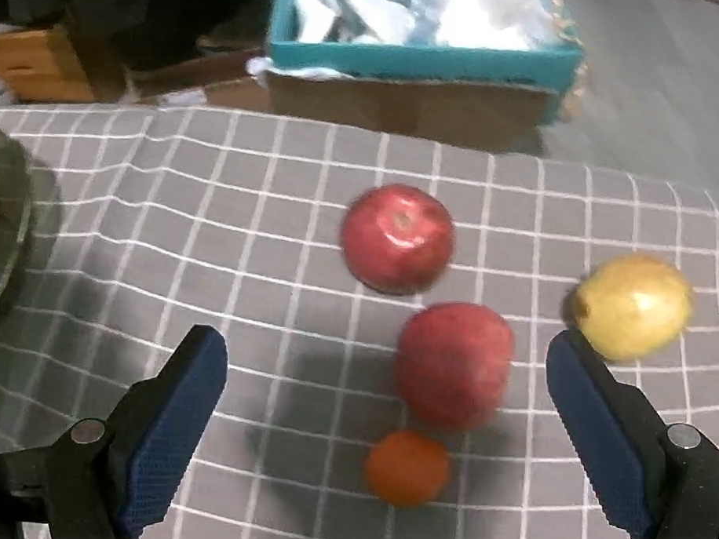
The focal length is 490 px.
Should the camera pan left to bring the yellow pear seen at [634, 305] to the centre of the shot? No
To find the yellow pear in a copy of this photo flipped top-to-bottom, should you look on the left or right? Right
